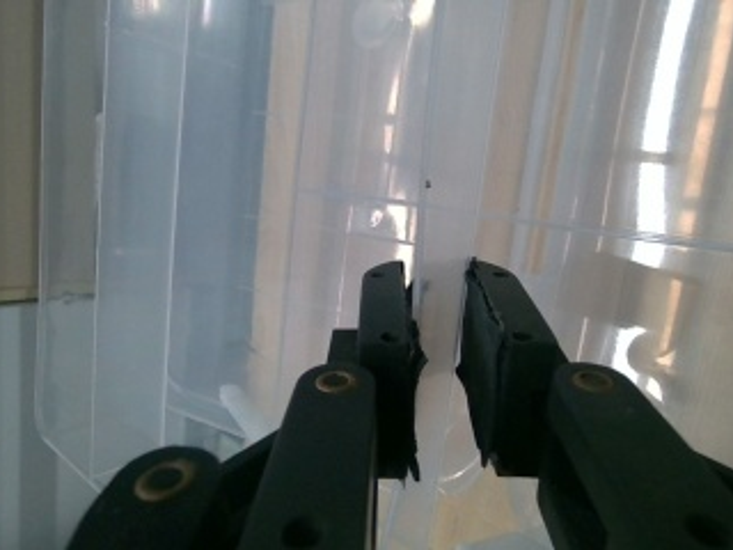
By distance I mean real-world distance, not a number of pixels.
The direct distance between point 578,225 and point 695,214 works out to 5.2 centimeters.
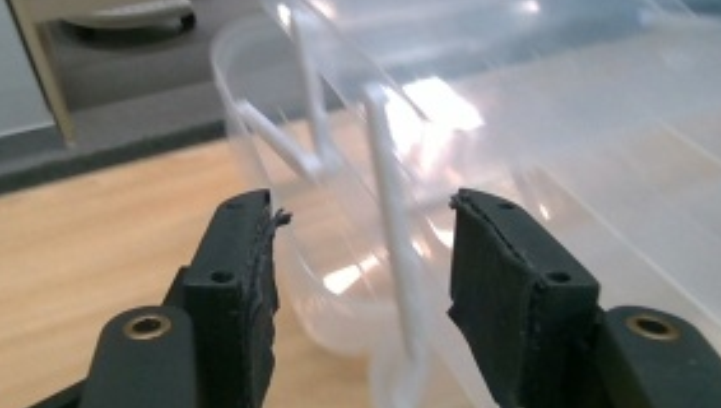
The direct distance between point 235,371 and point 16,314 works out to 31.9 centimeters.
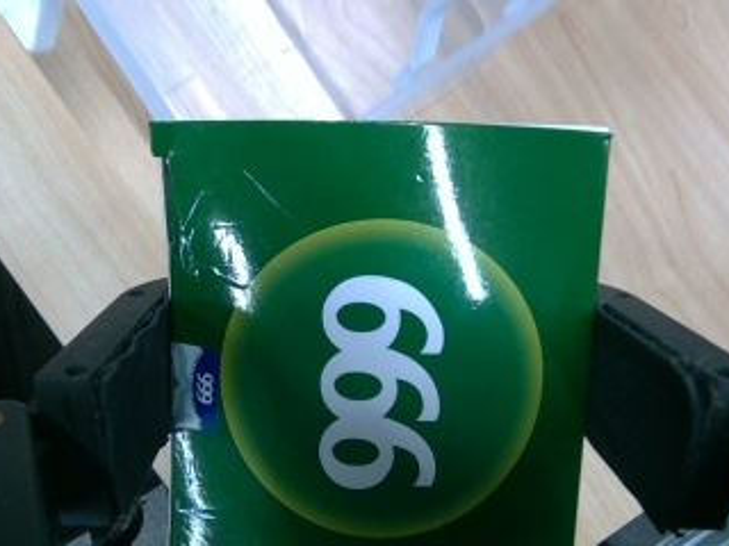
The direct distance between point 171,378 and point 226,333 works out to 1.3 centimeters.
